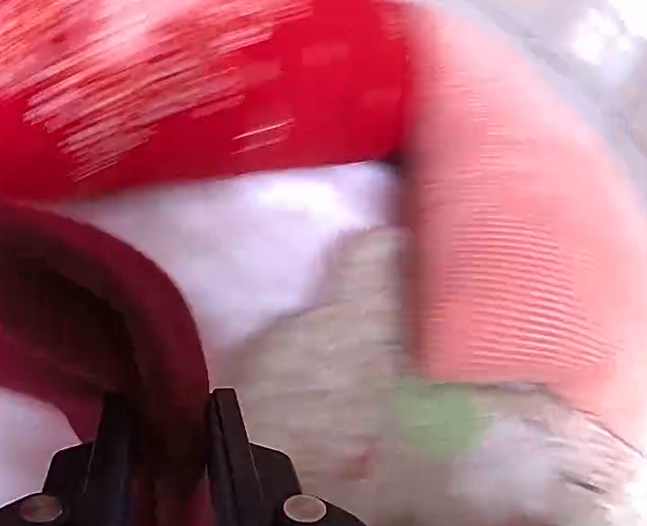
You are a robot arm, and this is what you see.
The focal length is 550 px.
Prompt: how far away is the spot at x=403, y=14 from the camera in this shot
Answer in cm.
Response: 52.1 centimeters

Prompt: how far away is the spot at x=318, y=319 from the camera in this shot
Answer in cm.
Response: 35.2 centimeters

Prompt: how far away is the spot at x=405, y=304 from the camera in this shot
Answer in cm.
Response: 42.2 centimeters

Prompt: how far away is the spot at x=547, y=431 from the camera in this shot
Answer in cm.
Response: 42.7 centimeters

